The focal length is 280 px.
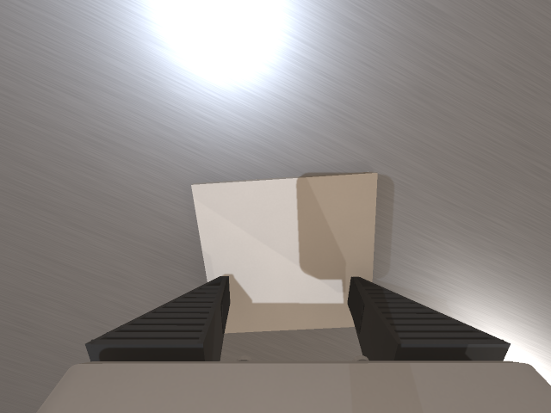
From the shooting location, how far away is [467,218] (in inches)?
5.19

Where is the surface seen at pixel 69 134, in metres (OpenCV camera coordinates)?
(-0.090, -0.031, 0.121)

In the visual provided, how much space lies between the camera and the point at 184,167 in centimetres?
12.5

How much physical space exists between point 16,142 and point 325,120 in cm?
13.6

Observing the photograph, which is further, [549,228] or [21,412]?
[21,412]

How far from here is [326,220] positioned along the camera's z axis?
5.08 inches

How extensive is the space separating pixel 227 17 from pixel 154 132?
0.179ft

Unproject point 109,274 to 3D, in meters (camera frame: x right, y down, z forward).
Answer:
(-0.085, 0.035, 0.143)

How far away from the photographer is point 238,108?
4.61 inches

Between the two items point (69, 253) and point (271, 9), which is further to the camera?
point (69, 253)

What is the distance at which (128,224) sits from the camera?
13.4 centimetres

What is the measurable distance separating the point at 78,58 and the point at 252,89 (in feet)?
0.23

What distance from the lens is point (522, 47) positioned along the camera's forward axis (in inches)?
4.30

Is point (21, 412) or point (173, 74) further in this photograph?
point (21, 412)

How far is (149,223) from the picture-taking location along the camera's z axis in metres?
0.13

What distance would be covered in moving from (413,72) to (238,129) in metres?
0.08

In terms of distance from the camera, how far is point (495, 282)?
5.61 inches
